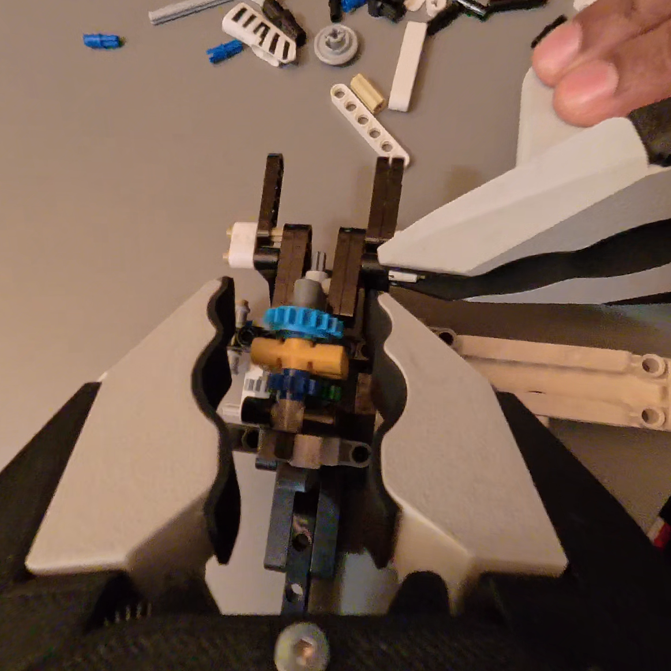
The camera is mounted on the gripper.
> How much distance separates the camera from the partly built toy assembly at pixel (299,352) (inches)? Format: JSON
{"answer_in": 4.9}
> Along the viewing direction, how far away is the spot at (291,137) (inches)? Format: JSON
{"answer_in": 7.8}
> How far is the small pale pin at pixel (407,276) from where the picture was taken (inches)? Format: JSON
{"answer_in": 5.5}
